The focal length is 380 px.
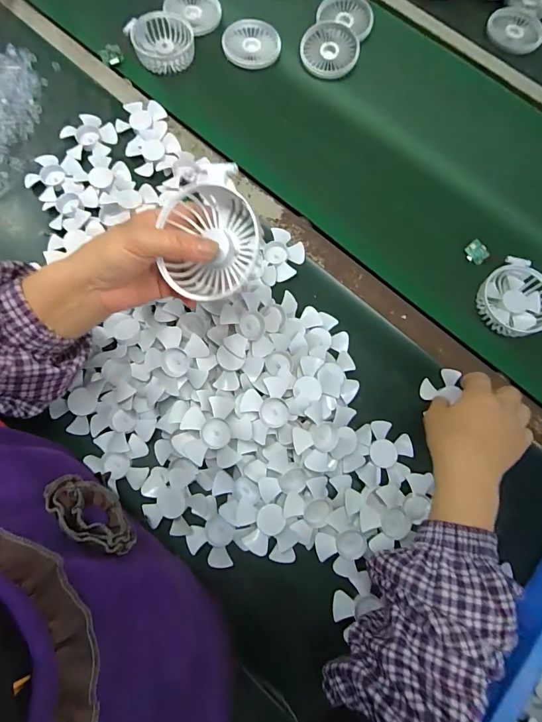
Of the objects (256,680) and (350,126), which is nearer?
(256,680)

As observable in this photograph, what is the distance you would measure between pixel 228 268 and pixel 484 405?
0.873 ft

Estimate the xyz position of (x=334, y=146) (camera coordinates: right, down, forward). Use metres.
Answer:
(0.099, -0.331, 0.591)

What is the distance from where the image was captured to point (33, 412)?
14.90 inches

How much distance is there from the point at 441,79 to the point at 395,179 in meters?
0.197

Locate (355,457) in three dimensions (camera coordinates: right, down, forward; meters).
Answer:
(0.096, 0.109, 0.434)

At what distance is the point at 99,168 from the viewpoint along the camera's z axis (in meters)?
0.514

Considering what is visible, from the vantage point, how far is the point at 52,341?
1.065 feet

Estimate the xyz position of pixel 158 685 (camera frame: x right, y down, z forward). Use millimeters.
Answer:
(-68, 195, 230)

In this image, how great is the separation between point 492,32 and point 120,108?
61.7cm

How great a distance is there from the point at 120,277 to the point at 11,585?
208 mm

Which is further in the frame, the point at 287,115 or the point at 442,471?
the point at 287,115

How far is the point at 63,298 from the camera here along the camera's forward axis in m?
0.310

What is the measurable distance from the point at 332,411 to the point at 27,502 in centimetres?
29.0

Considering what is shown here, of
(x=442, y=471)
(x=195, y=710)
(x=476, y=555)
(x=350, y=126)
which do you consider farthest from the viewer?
(x=350, y=126)

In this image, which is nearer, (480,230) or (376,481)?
(376,481)

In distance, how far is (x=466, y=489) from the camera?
0.320m

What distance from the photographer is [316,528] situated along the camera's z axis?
410 millimetres

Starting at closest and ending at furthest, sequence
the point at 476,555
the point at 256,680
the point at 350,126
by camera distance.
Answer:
the point at 476,555 → the point at 256,680 → the point at 350,126

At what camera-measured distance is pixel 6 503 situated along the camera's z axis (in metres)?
0.249

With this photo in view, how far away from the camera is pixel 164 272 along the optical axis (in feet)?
1.015

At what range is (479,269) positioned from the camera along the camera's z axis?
51.6cm

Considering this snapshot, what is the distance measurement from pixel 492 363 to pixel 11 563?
1.710 ft
